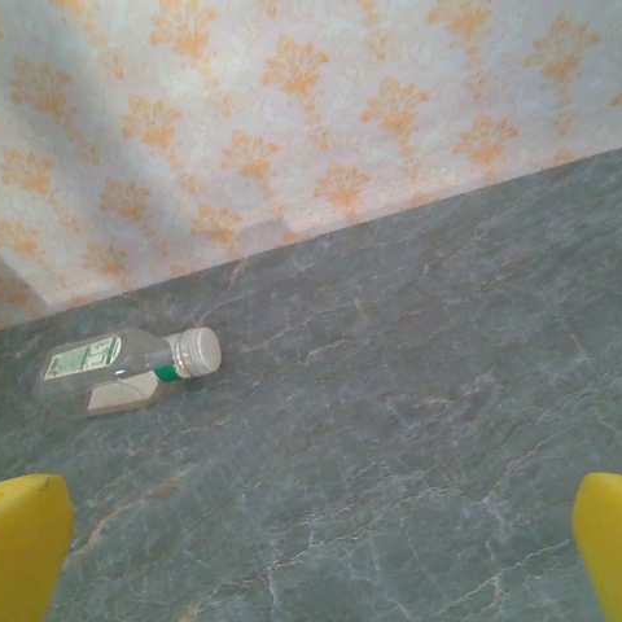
What sign is the white cap at pixel <198, 357>'s horizontal offset from centre if leftward counts as positive, negative or positive?
positive
Moving the white cap at pixel <198, 357> which way, left or right, would make it more off-centre in the picture?
left
